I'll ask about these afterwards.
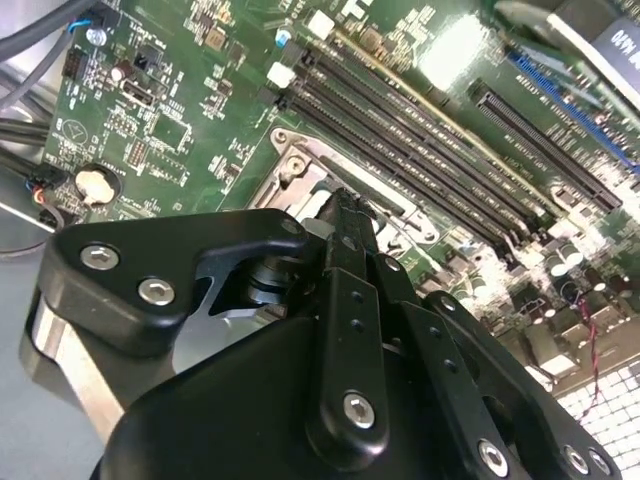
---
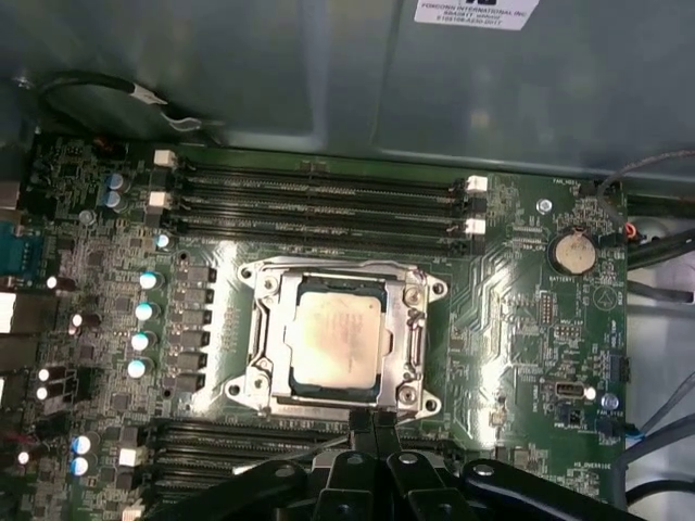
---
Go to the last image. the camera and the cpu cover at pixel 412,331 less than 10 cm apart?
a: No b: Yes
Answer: a
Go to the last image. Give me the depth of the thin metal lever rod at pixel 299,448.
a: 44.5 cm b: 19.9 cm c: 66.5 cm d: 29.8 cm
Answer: b
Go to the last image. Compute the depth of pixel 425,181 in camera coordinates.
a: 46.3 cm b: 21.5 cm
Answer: b
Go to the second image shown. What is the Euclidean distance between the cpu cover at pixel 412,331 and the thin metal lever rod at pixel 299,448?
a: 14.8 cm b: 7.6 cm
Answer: b
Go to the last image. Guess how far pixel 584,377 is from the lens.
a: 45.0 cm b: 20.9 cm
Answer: b
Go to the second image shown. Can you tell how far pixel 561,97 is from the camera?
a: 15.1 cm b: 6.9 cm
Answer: a
